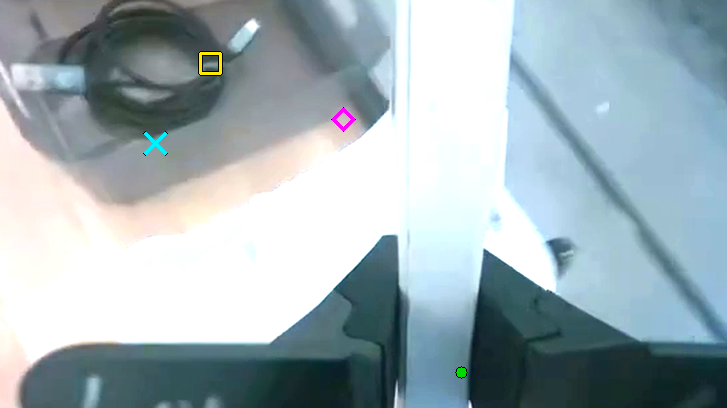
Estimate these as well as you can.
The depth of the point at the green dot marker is 8.0 cm.
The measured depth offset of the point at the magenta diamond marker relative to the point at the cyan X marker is 5.2 cm.
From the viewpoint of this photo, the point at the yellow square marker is 28.7 cm away.
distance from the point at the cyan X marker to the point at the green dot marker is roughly 25.0 cm
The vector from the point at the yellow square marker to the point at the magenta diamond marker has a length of 9.8 cm.
